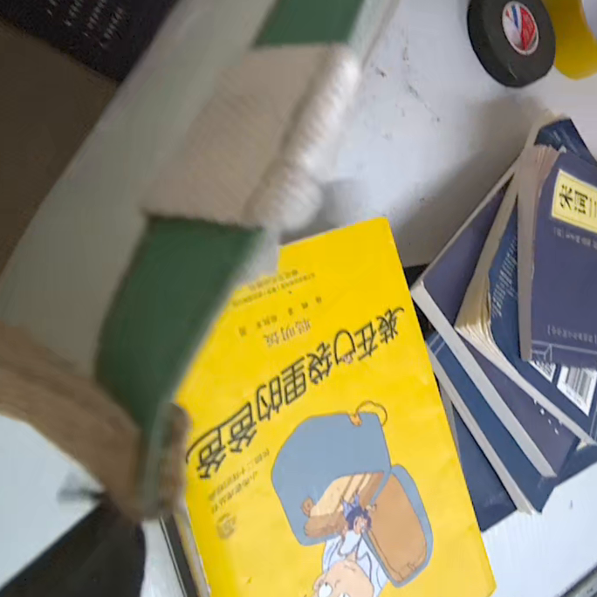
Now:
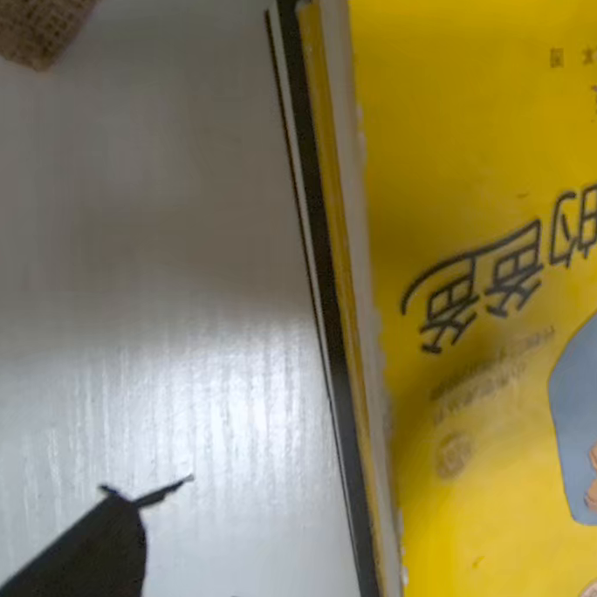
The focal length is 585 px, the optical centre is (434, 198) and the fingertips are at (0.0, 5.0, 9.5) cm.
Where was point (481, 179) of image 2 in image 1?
[215, 393]
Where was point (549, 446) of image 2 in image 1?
[278, 508]
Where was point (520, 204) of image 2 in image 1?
[238, 398]
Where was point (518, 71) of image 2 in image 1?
[223, 342]
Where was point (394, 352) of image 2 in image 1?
[185, 482]
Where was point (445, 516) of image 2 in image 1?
[227, 558]
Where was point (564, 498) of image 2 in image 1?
[292, 534]
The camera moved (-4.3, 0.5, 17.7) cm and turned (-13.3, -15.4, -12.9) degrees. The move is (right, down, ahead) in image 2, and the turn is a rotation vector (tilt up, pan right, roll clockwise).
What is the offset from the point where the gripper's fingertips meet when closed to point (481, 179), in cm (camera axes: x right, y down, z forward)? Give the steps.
Match in image 1: (215, 393)
Lens distortion: small
Corrected for the turn = (215, 393) rotated by (13.3, 15.4, 12.9) degrees = (367, 212)
Disparity in x = 367 - 481 = -114 px
Pixels from centre = 367 - 434 = -67 px
Depth = (focal length * move right - pixels from centre * move ahead) / disparity = (585 * (-4.3) - (-67) * 17.7) / (-114) = (-2515.5 - (-1185.9)) / (-114) = -1329.6 / (-114) = 11.7 cm
Right of the camera = (x - centre x) * depth / focal length = (481 - 434) * 11.7 / 585 = 0.9 cm
Down from the camera = (y - centre y) * depth / focal length = (179 - 198) * 11.7 / 585 = -0.4 cm
Offset = (right, down, depth) - fingertips = (0.9, -0.4, 11.7) - (0.0, 5.0, 9.5) = (0.9, -5.4, 2.2) cm
Would the fingertips close on that exact spot? no
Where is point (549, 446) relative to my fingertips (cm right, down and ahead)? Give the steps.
Match in image 1: (278, 508)
Lens distortion: small
Corrected for the turn = (278, 508) rotated by (13.3, 15.4, 12.9) degrees = (401, 322)
Disparity in x = 401 - 549 = -148 px
Pixels from centre = 401 - 434 = -33 px
Depth = (focal length * move right - pixels from centre * move ahead) / disparity = (585 * (-4.3) - (-33) * 17.7) / (-148) = (-2515.5 - (-584.1)) / (-148) = -1931.4 / (-148) = 13.1 cm
Right of the camera ~ 2.6 cm
Down from the camera ~ 5.2 cm
Offset = (right, down, depth) - fingertips = (2.6, 5.2, 13.1) - (0.0, 5.0, 9.5) = (2.6, 0.2, 3.6) cm
Would the fingertips close on that exact spot? no
